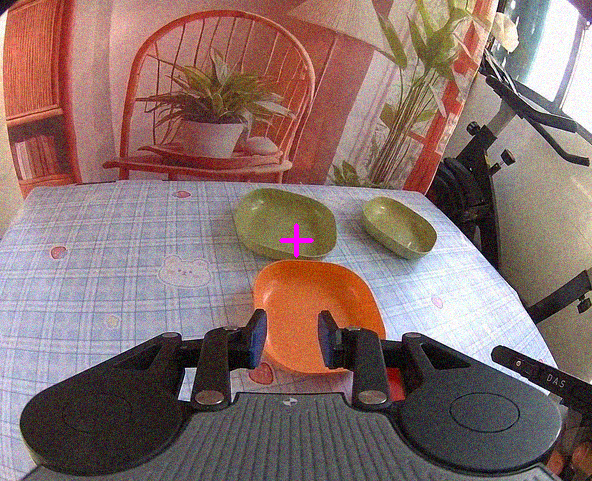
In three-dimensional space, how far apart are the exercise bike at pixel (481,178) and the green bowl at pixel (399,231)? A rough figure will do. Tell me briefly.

Close to 22 inches.

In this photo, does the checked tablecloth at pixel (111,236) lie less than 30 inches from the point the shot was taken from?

yes

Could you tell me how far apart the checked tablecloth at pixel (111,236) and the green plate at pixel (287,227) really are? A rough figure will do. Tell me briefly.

approx 10 inches

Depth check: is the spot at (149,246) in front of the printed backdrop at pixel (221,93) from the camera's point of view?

yes

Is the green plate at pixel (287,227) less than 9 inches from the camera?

no

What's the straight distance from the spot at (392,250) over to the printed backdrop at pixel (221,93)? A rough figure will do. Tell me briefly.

I'd say 18 inches.

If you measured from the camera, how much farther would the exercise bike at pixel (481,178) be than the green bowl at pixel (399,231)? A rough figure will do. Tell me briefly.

10 inches more distance.

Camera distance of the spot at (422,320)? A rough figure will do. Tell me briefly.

Depth: 14 inches.

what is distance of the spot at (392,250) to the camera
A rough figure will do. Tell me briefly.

It's about 17 inches away.

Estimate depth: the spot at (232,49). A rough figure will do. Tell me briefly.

Estimated at 17 inches.

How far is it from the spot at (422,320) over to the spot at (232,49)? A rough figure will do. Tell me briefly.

approx 23 inches

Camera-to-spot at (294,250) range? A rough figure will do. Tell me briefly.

I'd estimate 15 inches.

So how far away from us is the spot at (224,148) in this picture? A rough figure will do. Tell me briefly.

The depth is 23 inches.

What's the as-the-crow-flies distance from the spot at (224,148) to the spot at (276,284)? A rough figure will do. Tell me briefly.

approx 16 inches

